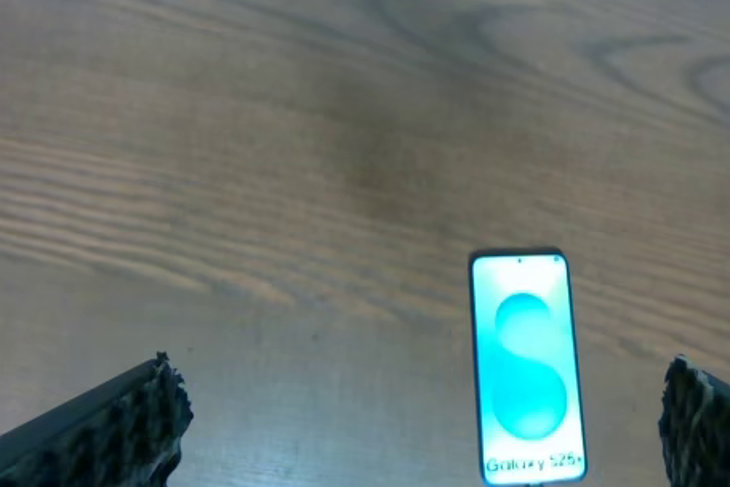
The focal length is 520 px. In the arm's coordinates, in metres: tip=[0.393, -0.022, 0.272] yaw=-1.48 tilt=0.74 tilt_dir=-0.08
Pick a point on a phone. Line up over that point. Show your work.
Phone: at (522, 366)
Spot straight below the gripper: (363, 368)
Gap right in the picture ≈ 0.111 m
Gap up in the picture ≈ 0.002 m
Picture right, in the arm's axes = (cos(yaw), sin(yaw)) = (cos(-1.48), sin(-1.48)) = (0.091, -0.996)
Picture up, in the arm's axes = (-sin(yaw), cos(yaw)) = (0.996, 0.091)
Move = gap right · picture right + gap up · picture up = 0.111 · (0.091, -0.996) + 0.002 · (0.996, 0.091) = (0.012, -0.110) m
Goal = tip + move = (0.393, -0.022) + (0.012, -0.110) = (0.405, -0.132) m
Distance to move = √(0.012² + (-0.110)²) = 0.111 m
Already lined up (within 0.02 m)? 0.111 ≥ 0.02, so no
